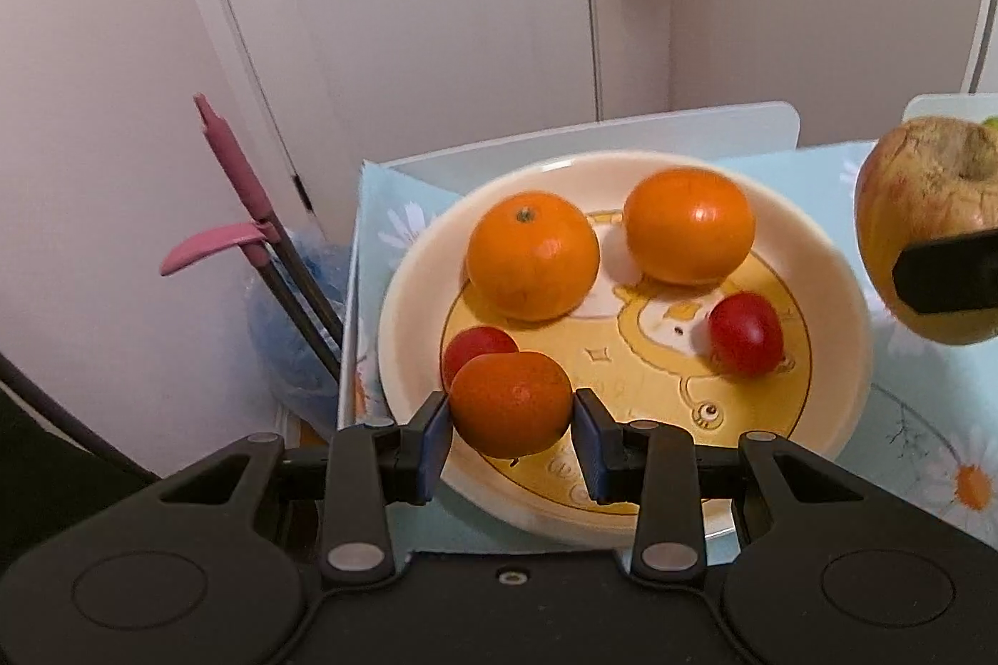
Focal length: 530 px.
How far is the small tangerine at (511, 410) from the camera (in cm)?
14.7
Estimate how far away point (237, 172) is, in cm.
36.7
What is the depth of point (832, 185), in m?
0.29
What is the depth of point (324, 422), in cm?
89.4
